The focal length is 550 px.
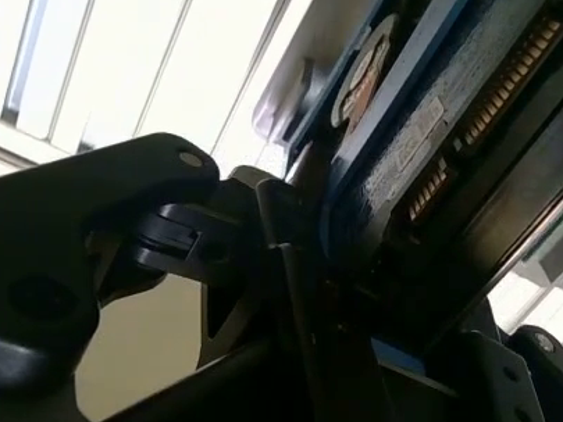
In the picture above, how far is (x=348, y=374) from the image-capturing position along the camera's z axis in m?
0.077

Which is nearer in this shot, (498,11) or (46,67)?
(498,11)

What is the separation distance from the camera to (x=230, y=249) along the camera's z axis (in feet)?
0.365

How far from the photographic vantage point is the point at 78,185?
9.1 centimetres

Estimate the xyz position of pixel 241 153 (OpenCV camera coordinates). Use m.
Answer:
(-0.021, -0.031, 0.297)

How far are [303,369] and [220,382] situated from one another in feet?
0.040

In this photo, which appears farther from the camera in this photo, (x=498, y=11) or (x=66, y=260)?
(x=498, y=11)

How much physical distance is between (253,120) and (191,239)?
184 mm

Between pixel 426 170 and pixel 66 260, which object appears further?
pixel 426 170

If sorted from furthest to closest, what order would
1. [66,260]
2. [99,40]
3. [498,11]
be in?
[99,40] → [498,11] → [66,260]

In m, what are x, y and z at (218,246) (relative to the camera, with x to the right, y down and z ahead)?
(-0.012, 0.007, 0.110)

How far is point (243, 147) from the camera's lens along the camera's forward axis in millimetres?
295

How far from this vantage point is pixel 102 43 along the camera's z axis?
0.903ft

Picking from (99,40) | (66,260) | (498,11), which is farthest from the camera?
(99,40)

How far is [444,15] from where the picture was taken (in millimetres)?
115

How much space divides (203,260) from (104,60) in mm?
202

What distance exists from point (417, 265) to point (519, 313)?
0.268m

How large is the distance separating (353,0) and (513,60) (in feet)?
0.558

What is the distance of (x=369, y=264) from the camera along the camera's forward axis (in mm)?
108

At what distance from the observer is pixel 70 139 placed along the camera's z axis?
11.93 inches

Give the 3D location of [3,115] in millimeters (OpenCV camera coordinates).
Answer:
(-145, -50, 302)

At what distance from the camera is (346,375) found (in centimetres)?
7.6

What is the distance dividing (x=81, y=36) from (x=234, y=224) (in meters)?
0.203
